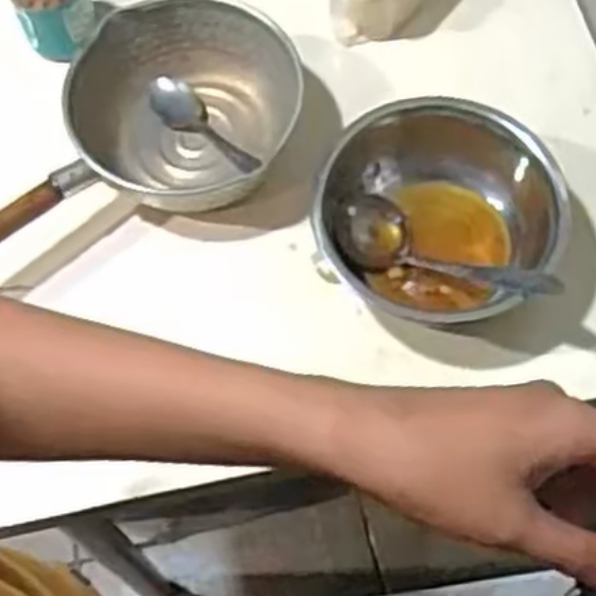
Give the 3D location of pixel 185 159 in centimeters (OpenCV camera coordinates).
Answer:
(-9.5, -11.7, 84.7)

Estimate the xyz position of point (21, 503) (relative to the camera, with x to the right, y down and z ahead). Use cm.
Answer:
(-19.2, 14.2, 71.2)

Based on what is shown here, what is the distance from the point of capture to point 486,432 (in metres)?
0.381

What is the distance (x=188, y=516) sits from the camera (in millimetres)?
1458

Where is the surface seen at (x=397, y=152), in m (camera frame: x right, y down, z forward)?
(0.079, -0.116, 0.795)

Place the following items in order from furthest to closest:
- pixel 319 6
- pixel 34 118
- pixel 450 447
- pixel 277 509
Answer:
pixel 277 509, pixel 34 118, pixel 319 6, pixel 450 447

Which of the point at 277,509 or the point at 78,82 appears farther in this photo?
the point at 277,509

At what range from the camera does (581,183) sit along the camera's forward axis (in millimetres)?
832

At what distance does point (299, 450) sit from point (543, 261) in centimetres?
37.0

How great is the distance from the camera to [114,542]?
3.547ft

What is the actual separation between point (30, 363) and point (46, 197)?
1.273 feet

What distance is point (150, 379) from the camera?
1.316ft

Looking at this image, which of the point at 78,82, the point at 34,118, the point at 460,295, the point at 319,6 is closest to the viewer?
the point at 460,295

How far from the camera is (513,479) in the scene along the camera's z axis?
0.380m

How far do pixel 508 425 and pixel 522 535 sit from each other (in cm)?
4.2

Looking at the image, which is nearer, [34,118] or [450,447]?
[450,447]

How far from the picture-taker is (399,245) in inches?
31.21

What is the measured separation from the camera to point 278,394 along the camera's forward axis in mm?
392

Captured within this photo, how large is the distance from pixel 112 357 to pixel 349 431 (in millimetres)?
101

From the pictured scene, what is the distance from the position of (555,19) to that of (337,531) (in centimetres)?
82.8

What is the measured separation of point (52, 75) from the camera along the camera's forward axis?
40.22 inches

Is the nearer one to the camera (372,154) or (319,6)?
(372,154)

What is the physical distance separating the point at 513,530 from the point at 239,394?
0.381 feet
